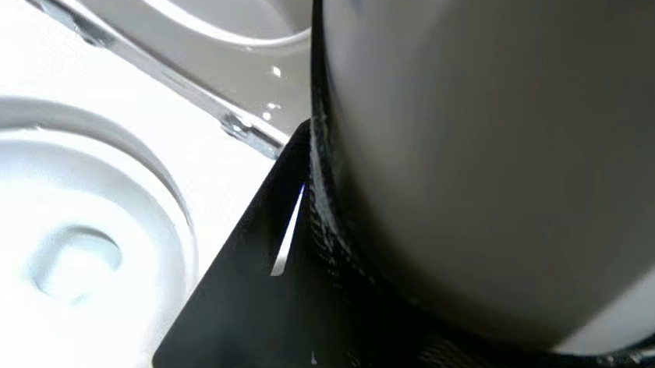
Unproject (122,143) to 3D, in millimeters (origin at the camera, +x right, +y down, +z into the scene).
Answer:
(-185, -38, 475)

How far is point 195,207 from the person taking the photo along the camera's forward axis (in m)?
0.438

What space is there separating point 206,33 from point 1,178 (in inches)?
11.47

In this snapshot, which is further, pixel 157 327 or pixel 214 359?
pixel 157 327

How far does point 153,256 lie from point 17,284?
0.474 ft

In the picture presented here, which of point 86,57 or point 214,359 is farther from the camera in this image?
point 86,57

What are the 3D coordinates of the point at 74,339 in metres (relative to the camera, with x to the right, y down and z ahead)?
(-0.250, 0.154, 0.534)

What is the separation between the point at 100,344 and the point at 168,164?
8.21 inches

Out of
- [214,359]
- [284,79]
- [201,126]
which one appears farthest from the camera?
[201,126]

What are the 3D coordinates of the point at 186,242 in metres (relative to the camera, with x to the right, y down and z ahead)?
(-0.130, 0.053, 0.486)

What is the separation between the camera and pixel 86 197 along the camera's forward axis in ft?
1.808

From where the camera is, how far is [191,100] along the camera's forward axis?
456mm

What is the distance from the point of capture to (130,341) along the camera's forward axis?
50.5 centimetres

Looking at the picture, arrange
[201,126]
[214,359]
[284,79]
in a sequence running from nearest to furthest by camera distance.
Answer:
[214,359] < [284,79] < [201,126]

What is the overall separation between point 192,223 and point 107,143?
0.128m

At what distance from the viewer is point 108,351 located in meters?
0.511

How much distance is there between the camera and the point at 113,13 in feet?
1.315

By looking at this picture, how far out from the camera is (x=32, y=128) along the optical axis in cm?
48.1

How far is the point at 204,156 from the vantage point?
45.1 cm

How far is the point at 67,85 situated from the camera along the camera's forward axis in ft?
1.447

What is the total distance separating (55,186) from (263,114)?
0.848 feet

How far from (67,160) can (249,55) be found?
25.3 cm
